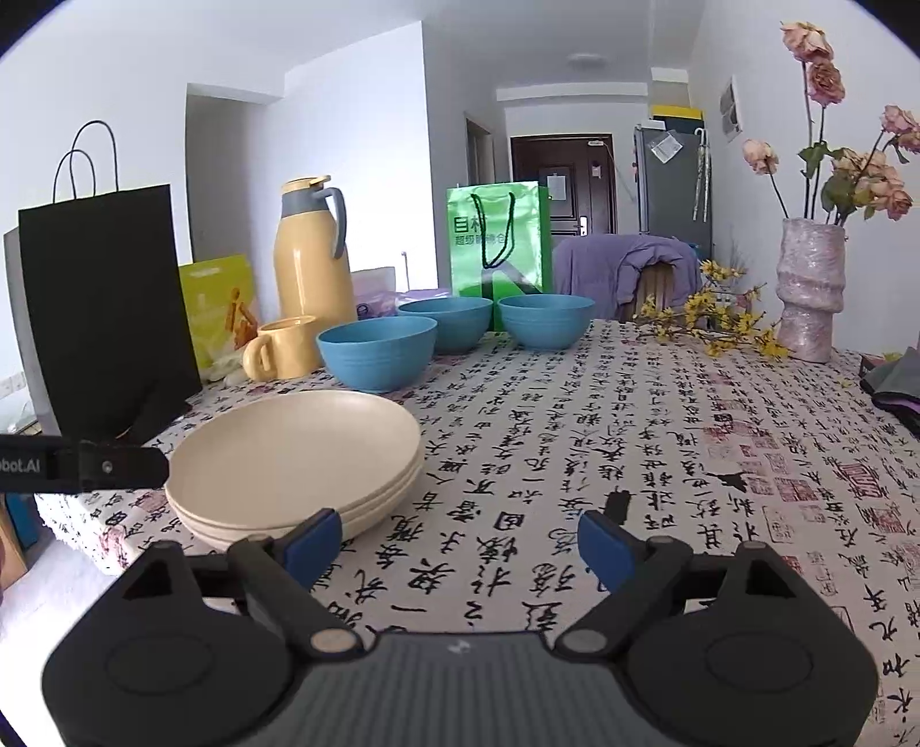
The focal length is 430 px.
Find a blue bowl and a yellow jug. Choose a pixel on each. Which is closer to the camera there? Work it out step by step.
Blue bowl: pixel (375, 356), depth ~ 45.3 cm
Yellow jug: pixel (311, 255), depth ~ 66.2 cm
Compare the depths: 45.3 < 66.2
Closer to the camera: blue bowl
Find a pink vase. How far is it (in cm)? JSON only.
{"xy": [812, 253], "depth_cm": 47.7}
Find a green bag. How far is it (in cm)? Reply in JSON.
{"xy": [499, 237], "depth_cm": 70.5}
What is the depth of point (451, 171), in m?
3.027
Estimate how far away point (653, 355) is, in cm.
59.2
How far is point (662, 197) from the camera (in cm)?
263.8
